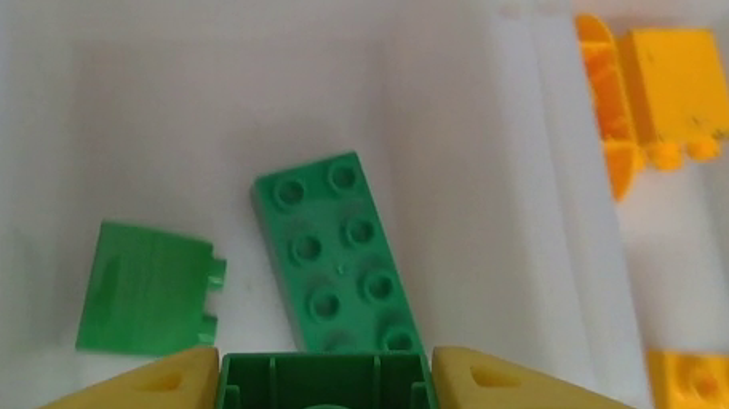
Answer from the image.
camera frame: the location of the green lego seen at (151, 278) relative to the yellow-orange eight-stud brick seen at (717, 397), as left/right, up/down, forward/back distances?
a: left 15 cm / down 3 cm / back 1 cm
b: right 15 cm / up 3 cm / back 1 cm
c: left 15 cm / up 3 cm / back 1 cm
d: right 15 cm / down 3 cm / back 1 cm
c: left 15 cm / up 3 cm / back 1 cm
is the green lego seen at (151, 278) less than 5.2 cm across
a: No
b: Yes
b: Yes
